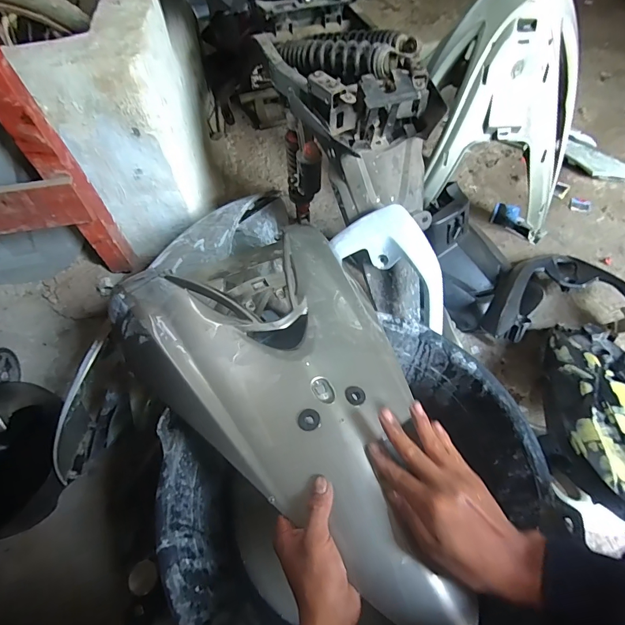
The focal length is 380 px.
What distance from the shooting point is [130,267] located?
87.6cm

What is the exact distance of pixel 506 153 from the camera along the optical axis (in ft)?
3.720

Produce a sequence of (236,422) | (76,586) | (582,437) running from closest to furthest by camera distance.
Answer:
(236,422) < (582,437) < (76,586)

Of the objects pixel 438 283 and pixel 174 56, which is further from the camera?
pixel 174 56

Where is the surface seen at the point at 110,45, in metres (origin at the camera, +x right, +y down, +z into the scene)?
(-0.321, -0.424, 0.605)

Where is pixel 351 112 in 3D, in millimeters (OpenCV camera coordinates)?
(63, -322, 617)

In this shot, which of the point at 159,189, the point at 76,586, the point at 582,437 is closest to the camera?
the point at 582,437

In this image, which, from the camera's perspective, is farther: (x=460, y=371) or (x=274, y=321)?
(x=460, y=371)

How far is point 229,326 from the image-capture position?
479 millimetres

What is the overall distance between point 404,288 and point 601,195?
68.7cm

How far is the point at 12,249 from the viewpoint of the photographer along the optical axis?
2.767 feet

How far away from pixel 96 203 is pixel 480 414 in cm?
78.8

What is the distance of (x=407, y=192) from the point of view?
70.0 cm

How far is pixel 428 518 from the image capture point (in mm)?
335

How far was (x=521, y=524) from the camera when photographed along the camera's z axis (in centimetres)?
46.7

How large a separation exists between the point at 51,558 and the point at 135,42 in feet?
2.829

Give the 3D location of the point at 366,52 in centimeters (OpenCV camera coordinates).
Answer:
(8.9, -42.8, 63.2)

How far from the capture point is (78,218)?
73.5 centimetres

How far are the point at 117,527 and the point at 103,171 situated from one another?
659 mm

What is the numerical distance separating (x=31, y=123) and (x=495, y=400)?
81.0 cm

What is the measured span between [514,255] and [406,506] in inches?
31.50

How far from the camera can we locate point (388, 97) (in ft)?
1.904

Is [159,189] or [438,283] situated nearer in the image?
[438,283]
